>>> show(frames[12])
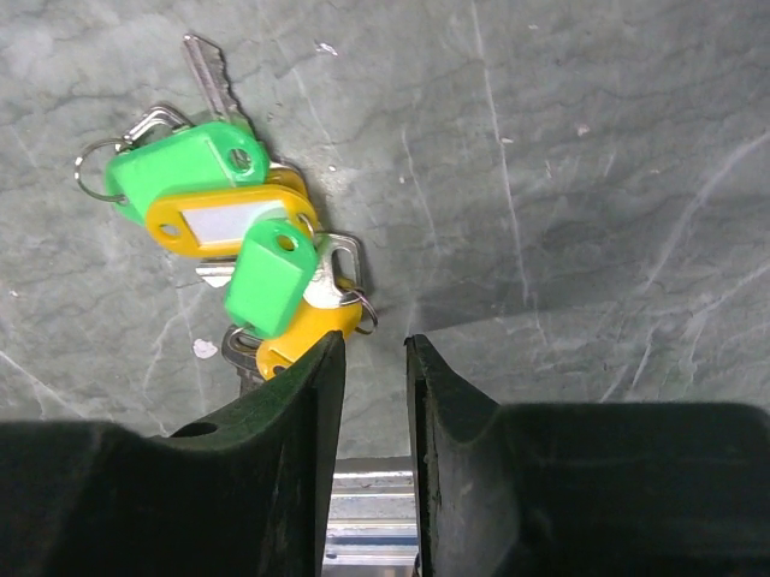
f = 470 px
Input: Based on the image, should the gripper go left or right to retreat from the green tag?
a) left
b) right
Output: b
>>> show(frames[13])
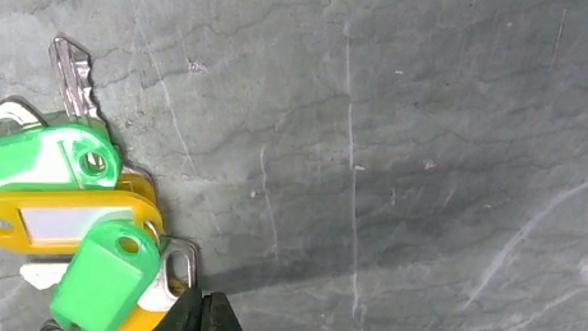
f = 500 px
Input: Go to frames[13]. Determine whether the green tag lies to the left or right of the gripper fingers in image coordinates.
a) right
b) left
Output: b
